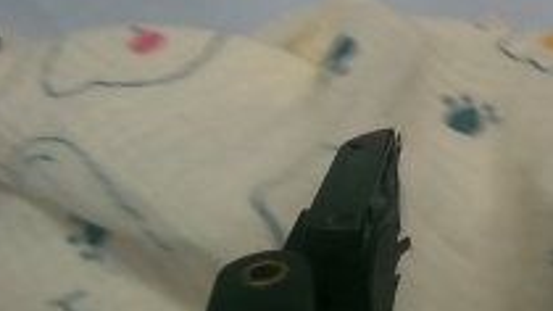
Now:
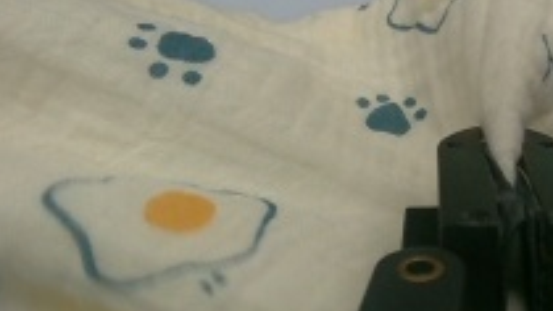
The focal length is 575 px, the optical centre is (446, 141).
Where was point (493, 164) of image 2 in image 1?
on the gripper
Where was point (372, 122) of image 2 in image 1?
moved
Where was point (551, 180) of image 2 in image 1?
on the gripper
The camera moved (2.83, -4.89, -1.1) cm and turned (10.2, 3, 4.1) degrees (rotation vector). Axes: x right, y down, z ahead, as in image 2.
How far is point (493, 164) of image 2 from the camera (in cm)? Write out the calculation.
In image 1: it moves with the camera, so can't triangulate
Depth ~ 10.1 cm
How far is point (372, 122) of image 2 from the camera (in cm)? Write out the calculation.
In image 1: it moved, so can't triangulate
Depth ~ 16.9 cm
